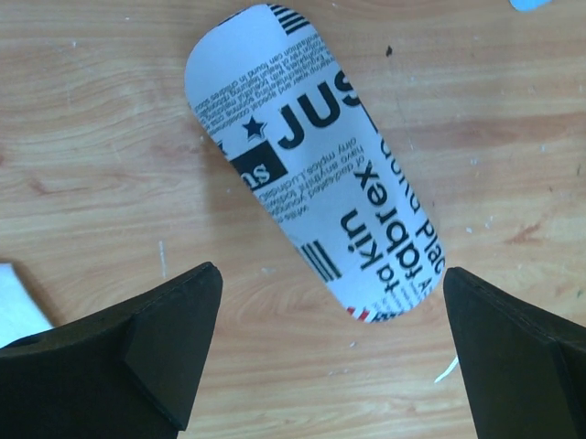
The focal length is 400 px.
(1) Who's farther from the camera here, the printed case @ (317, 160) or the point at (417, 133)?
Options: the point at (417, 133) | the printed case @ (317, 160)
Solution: the point at (417, 133)
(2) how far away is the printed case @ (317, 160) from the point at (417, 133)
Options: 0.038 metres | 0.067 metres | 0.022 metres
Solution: 0.067 metres
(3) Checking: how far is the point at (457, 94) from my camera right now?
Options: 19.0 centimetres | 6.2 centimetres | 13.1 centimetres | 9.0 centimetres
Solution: 19.0 centimetres
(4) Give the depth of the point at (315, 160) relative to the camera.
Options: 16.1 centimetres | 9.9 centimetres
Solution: 16.1 centimetres
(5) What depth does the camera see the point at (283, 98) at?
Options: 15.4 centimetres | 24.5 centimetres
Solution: 15.4 centimetres
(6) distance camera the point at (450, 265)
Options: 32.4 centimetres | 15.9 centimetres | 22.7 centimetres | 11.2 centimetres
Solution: 22.7 centimetres
